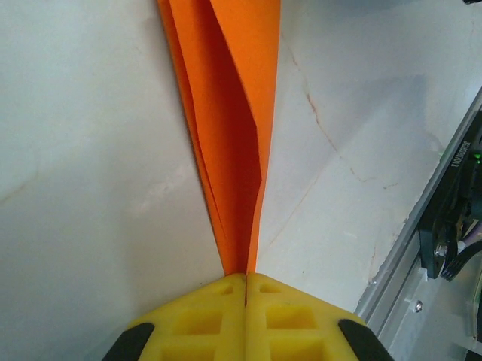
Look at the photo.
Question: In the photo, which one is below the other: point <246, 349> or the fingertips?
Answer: Point <246, 349>

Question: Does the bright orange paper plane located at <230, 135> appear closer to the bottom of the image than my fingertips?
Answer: No

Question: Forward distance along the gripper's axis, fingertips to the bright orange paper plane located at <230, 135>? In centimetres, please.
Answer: 0.6 cm

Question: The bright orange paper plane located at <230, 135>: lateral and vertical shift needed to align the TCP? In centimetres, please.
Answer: Left by 0.5 cm; up by 4.9 cm

